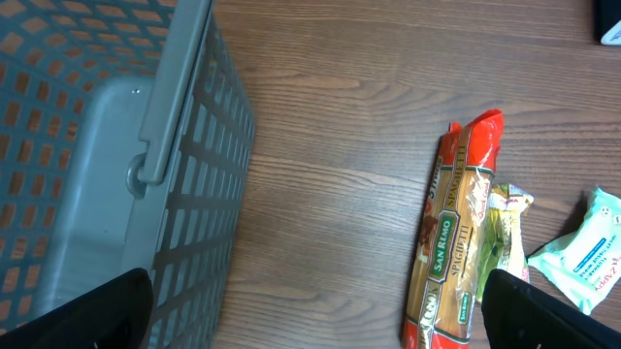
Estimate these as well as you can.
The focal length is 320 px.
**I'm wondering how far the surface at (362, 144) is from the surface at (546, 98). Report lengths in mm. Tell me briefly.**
The distance separating the surface at (546, 98) and the surface at (362, 144) is roughly 245mm.

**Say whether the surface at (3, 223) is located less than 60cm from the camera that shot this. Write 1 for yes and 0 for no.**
1

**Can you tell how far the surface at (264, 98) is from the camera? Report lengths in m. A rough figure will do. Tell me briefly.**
The surface at (264, 98) is at a depth of 0.44m.

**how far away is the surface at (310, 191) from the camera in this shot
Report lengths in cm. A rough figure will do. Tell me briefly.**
Seen from the camera, the surface at (310, 191) lies at a depth of 41cm.

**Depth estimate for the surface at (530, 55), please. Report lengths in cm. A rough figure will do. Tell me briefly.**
The surface at (530, 55) has a depth from the camera of 41cm.

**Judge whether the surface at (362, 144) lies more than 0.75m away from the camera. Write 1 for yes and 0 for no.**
0

